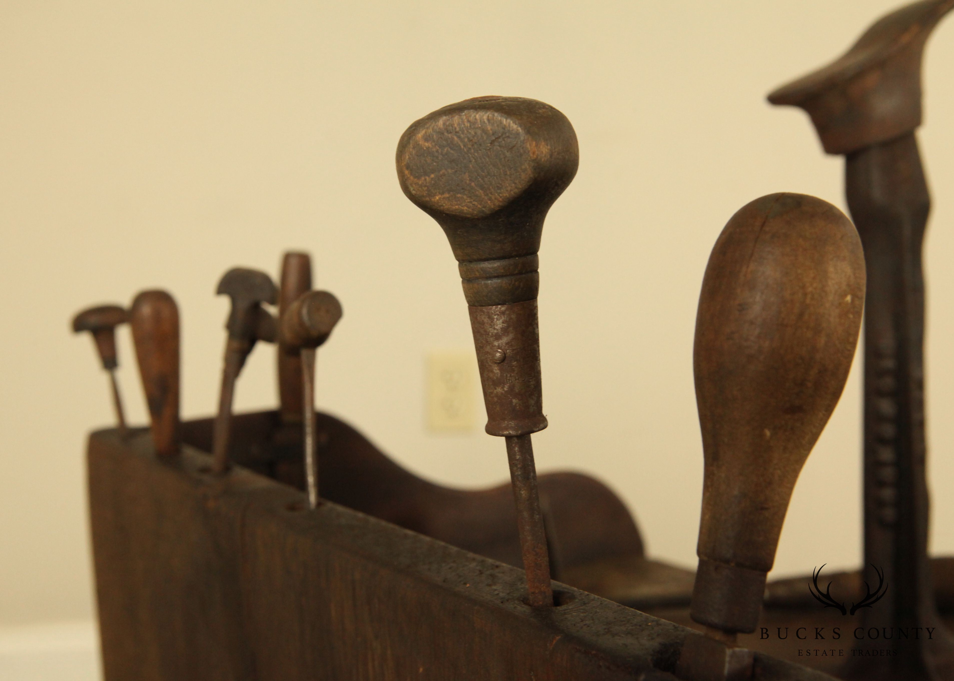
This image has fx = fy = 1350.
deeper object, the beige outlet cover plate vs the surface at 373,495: the beige outlet cover plate
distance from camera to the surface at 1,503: 183 cm
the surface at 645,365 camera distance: 183 cm
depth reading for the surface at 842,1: 174 cm
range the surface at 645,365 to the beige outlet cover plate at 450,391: 28 cm
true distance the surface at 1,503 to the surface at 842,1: 130 cm
